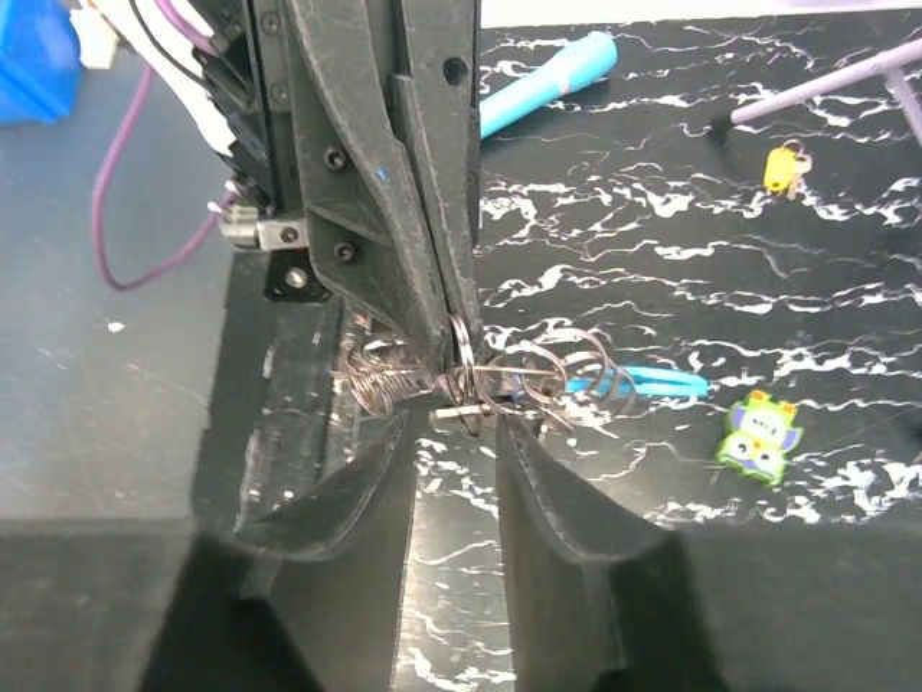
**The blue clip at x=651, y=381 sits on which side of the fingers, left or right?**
right

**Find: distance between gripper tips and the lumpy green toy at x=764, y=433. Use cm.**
40.3cm

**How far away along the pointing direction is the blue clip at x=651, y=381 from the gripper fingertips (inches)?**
8.9in

